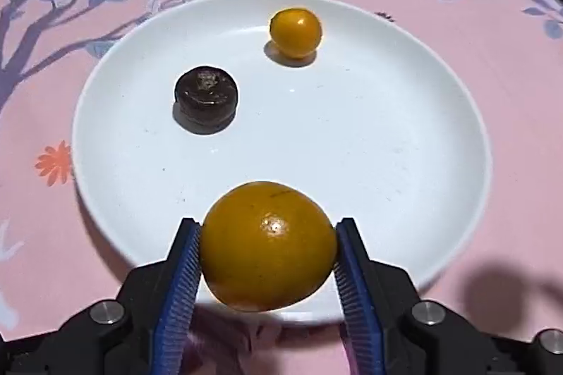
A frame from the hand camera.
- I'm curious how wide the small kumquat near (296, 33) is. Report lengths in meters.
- ~0.037 meters.
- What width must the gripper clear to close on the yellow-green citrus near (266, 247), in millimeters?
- ~36 millimeters.
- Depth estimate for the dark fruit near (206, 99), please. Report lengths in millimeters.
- ~264 millimeters.
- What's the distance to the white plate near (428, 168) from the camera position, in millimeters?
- ~265 millimeters.
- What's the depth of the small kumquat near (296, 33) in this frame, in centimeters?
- ~30.7 centimeters.
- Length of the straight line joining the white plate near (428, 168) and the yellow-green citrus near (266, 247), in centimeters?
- ~19.3 centimeters.
